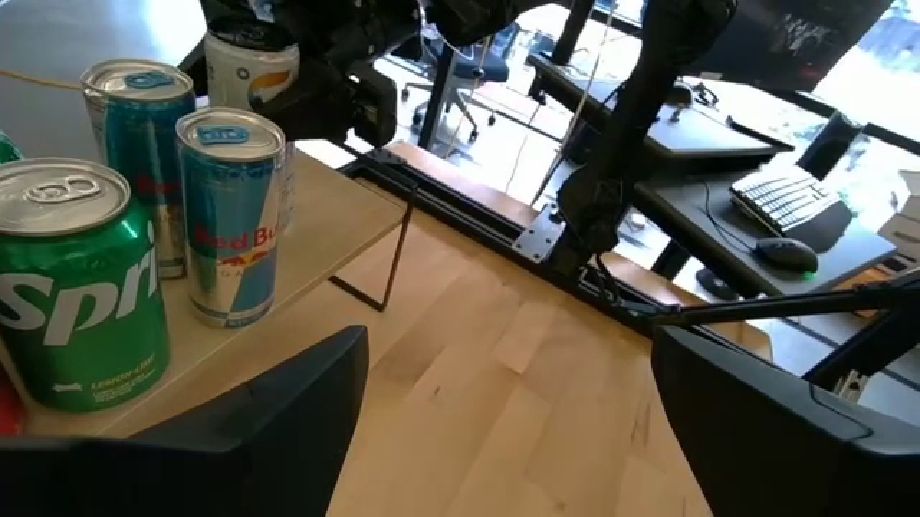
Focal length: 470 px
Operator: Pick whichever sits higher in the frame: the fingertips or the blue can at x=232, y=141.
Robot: The blue can at x=232, y=141 is higher in the frame.
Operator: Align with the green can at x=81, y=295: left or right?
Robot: My answer: left.
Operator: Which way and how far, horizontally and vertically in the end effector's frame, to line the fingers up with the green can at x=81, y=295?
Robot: It's 6.8 inches left and 0.9 inches down in the gripper's frame.
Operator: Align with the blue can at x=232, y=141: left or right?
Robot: My answer: left.
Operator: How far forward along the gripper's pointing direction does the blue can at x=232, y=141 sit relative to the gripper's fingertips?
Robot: About 6.0 inches, forward only.
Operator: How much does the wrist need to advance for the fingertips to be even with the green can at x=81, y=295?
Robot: 3.2 inches forward.
